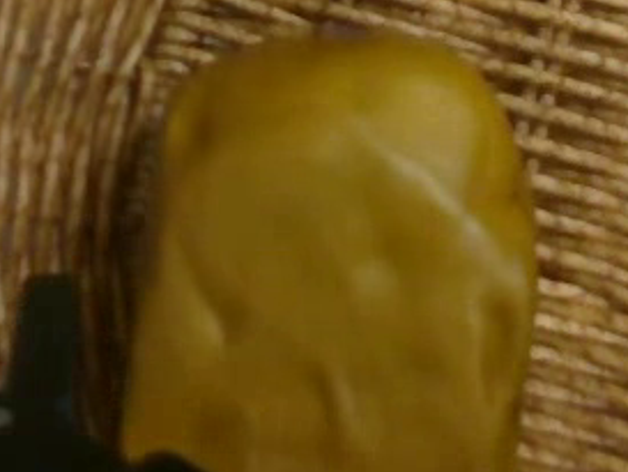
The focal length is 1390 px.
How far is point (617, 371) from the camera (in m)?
0.218
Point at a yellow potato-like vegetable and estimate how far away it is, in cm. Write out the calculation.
Pixel: (332, 355)
Edge pixels: (149, 269), (532, 304)
Span in pixels = sqrt((532 - 149)^2 + (304 - 269)^2) = 385 px
Physical span: about 4.9 cm
Distance from the camera = focal length * physical span / span in pixels = 1390 * 4.9 / 385 = 17.7 cm
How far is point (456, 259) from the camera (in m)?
0.175
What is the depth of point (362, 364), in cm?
17.4
